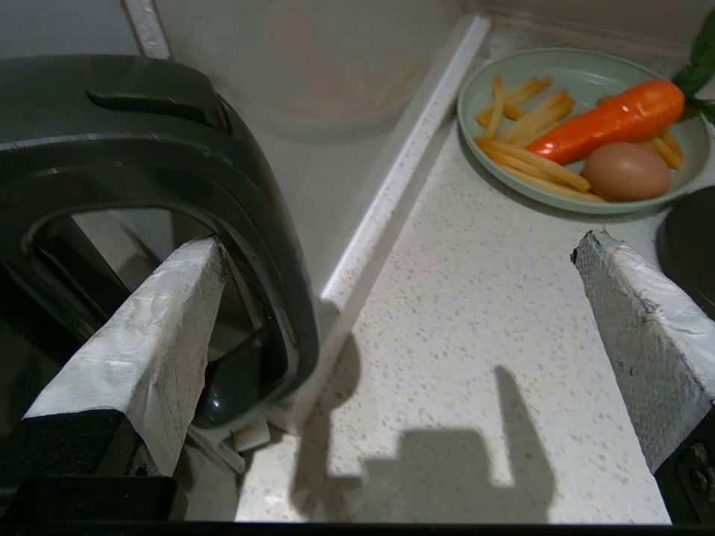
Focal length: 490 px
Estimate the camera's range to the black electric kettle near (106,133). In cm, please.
8.7 centimeters

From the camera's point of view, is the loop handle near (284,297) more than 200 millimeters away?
no

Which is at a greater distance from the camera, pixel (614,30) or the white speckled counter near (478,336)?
pixel (614,30)

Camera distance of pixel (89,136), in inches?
3.4 inches

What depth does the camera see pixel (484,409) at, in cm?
28.3 centimeters

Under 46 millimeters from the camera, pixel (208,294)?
no

